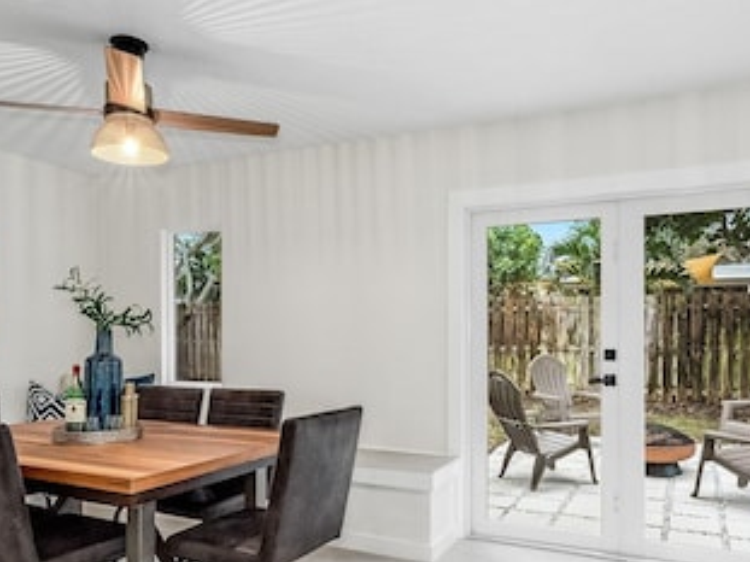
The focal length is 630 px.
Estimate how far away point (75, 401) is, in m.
2.71
